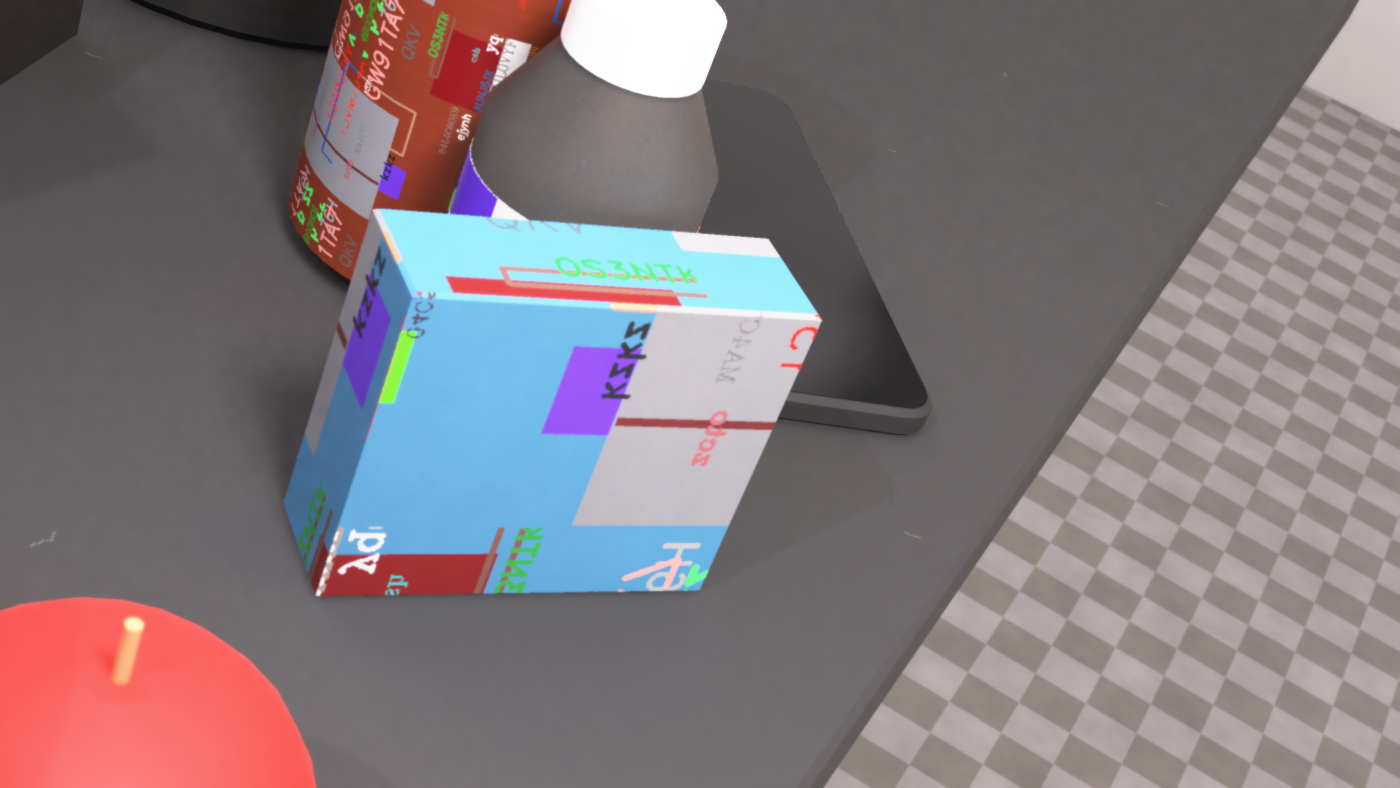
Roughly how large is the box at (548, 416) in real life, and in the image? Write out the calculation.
Physical size ≈ 8.9 cm
Endpoints: (315, 399), (769, 434)
Size in pixels = √((769 − 315)² + (434 − 399)²) = 455 px
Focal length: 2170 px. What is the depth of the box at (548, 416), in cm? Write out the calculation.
Distance = focal length × physical size / size in pixels = 2170 × 8.9 / 455 = 42.4 cm
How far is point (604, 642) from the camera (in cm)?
43.2
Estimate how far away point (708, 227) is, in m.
0.56
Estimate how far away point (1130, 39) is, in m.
0.80
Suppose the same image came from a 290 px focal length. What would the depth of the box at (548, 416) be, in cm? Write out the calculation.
Distance = focal length × physical size / size in pixels = 290 × 8.9 / 455 = 5.7 cm
